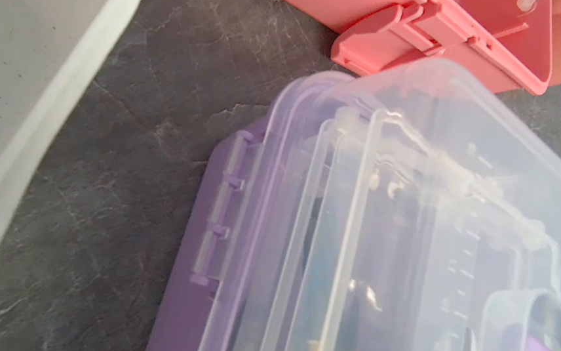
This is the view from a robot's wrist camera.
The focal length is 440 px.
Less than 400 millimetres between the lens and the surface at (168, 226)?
Yes
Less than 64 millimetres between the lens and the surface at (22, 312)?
No
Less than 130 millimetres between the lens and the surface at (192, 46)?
No
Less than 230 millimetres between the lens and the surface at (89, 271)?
Yes
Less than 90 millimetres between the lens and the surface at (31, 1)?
No
